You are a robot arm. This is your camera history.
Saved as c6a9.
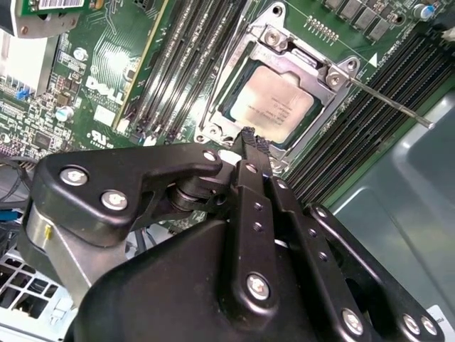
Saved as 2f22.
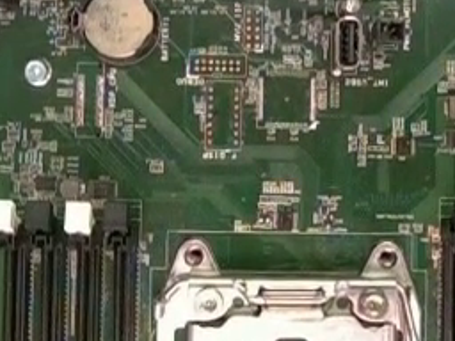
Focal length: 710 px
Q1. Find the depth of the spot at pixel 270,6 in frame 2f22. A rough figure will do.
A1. roughly 20 centimeters

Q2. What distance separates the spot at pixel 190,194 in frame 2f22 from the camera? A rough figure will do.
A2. roughly 21 centimeters

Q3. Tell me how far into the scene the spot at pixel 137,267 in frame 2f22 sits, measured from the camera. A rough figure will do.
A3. roughly 21 centimeters

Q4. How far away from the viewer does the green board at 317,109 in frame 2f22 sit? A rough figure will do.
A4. roughly 20 centimeters

